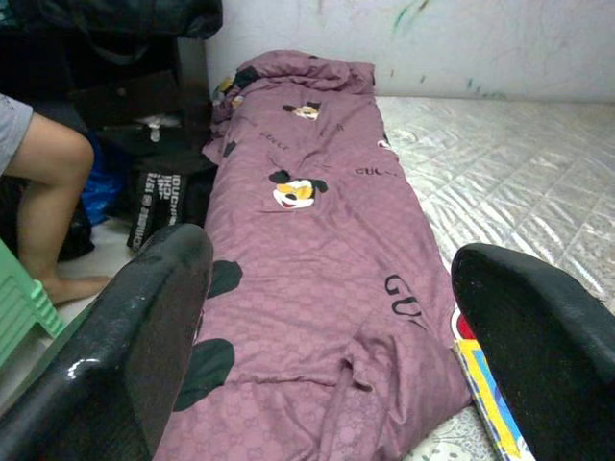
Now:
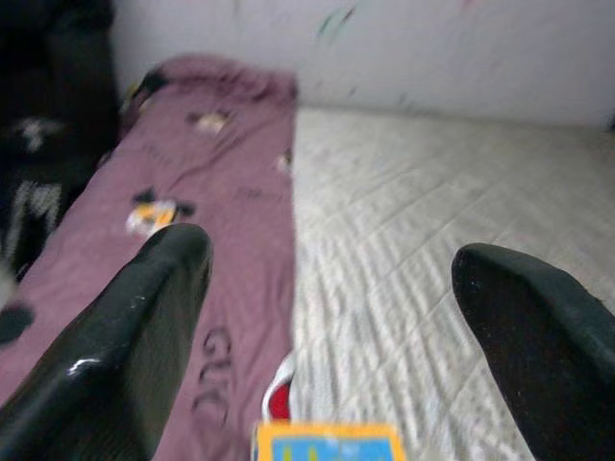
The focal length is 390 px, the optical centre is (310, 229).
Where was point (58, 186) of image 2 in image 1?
[177, 175]
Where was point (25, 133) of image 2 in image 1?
[149, 129]
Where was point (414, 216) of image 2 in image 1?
[514, 187]
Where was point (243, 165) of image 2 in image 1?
[352, 148]
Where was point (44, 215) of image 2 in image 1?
[169, 200]
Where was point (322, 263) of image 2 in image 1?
[448, 226]
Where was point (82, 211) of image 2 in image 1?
[231, 190]
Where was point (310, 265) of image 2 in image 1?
[439, 228]
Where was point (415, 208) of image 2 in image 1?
[513, 180]
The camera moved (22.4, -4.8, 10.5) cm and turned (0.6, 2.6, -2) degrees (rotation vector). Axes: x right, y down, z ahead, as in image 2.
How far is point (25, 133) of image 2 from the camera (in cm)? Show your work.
Match in image 1: (149, 129)
Lens distortion: small
With the camera's turn undone = (149, 129) rotated by (-0.6, -2.6, 2) degrees = (132, 125)
Disparity in x = 132 - 25 = 107 px
Pixels from centre = 132 - 310 = -178 px
Depth = (focal length * move right - pixels from centre * move ahead) / disparity = (390 * 22.4 - (-178) * 10.5) / 107 = (8736 - (-1869)) / 107 = 10605 / 107 = 99.1 cm
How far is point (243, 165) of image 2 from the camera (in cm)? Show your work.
Match in image 1: (352, 148)
Lens distortion: small
With the camera's turn undone = (352, 148) rotated by (-0.6, -2.6, 2) degrees = (337, 154)
Disparity in x = 337 - 243 = 94 px
Pixels from centre = 337 - 310 = 27 px
Depth = (focal length * move right - pixels from centre * move ahead) / disparity = (390 * 22.4 - 27 * 10.5) / 94 = (8736 - 283.5) / 94 = 8452.5 / 94 = 89.9 cm
